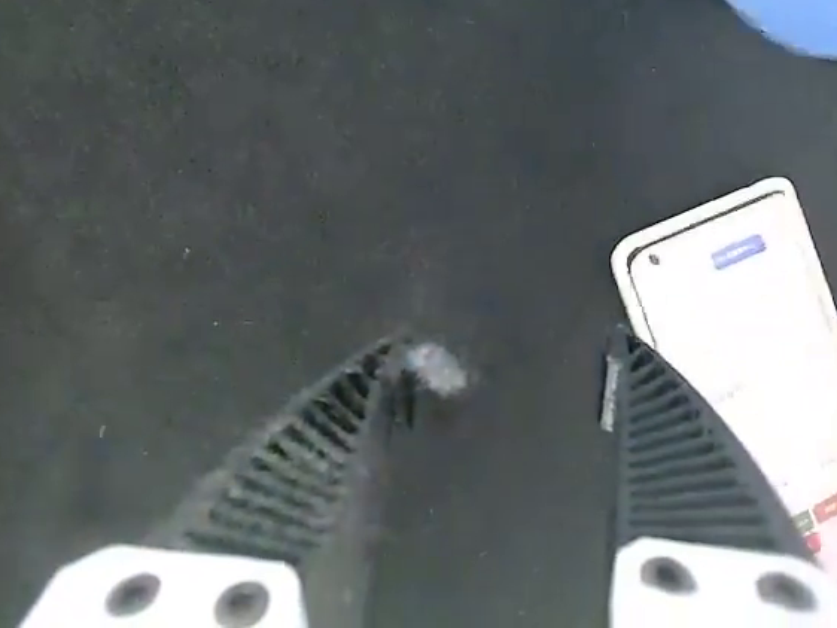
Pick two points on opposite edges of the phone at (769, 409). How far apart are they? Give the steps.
True span: about 14.9 cm
Edge pixels: (696, 210), (829, 574)
Apparent span = sqrt((829 - 696)^2 + (574 - 210)^2) = 388 px
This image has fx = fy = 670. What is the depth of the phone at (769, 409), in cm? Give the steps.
Distance from the camera = focal length * true span / apparent span = 670 * 14.9 / 388 = 25.7 cm
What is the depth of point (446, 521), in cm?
23.4
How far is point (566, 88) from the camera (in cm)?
24.5
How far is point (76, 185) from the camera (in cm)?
21.3
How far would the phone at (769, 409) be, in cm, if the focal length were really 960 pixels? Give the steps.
Distance from the camera = focal length * true span / apparent span = 960 * 14.9 / 388 = 36.9 cm
